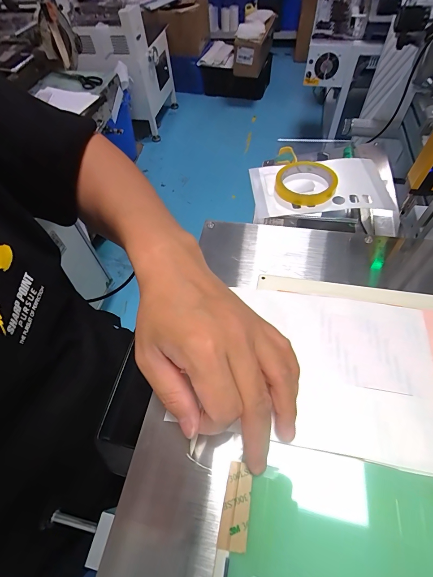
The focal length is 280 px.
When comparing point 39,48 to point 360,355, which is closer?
point 360,355

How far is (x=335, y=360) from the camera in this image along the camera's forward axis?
0.223 metres

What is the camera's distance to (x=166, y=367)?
18.4 centimetres

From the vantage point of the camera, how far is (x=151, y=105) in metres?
2.259

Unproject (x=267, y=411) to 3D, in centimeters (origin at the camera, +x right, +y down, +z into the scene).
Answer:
(3.1, 7.4, 17.2)

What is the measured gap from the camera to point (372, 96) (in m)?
1.786

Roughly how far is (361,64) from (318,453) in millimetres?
2134

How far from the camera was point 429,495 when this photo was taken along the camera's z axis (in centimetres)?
17.1

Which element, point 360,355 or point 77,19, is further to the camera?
point 77,19

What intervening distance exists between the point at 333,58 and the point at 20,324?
6.757 ft

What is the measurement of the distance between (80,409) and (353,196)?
465 mm

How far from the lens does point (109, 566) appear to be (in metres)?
0.190

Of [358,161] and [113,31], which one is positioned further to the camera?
[113,31]

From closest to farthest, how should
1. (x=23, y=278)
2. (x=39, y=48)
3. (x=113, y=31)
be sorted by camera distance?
(x=23, y=278) → (x=39, y=48) → (x=113, y=31)

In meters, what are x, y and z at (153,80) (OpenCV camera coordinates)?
(-0.498, -1.630, 2.232)

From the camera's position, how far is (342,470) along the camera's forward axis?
7.32 inches

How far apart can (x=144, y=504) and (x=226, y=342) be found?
0.145 metres

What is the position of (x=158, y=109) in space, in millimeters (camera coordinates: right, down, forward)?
(-493, -1512, 2396)

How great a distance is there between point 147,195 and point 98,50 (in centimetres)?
228.8

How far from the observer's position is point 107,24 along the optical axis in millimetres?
1831

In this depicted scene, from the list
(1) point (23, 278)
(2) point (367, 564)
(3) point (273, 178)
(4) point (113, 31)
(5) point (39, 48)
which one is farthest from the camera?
(4) point (113, 31)

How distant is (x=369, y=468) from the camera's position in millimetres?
183
